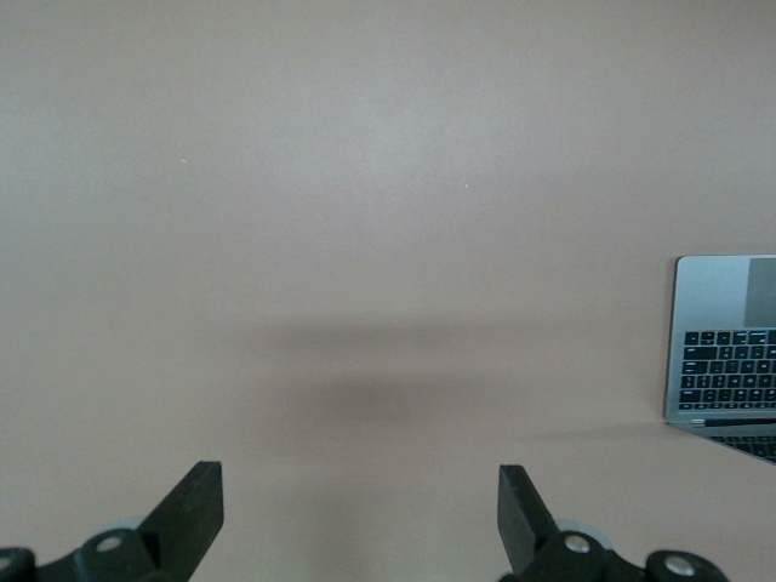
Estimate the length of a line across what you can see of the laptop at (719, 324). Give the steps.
Physical size: about 23.2 cm
Edge pixels: (719, 256), (719, 441)
Size in pixels = 441 - 256 = 185 px
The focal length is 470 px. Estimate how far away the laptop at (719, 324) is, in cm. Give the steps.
Distance from the camera = focal length * physical size / size in pixels = 470 * 23.2 / 185 = 58.9 cm
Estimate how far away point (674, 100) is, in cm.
52.7
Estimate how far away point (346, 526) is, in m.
0.61
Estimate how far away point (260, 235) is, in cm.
55.5
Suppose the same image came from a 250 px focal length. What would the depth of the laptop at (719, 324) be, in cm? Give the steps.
Distance from the camera = focal length * physical size / size in pixels = 250 * 23.2 / 185 = 31.4 cm
